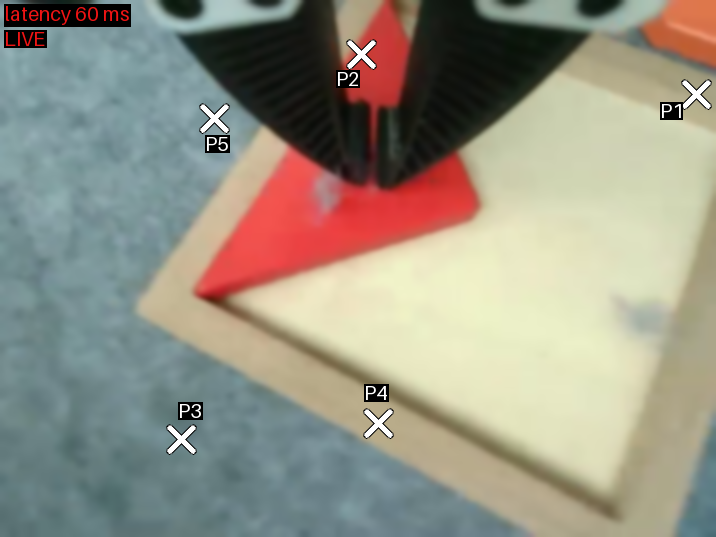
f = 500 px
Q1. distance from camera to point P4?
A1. ~10.4 centimetres

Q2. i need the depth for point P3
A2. ~11.1 centimetres

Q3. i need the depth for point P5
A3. ~13.8 centimetres

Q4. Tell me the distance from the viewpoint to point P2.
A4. ~13.3 centimetres

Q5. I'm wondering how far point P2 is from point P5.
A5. ~4.3 centimetres

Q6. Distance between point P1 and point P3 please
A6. ~15.2 centimetres

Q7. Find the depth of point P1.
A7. ~13.0 centimetres

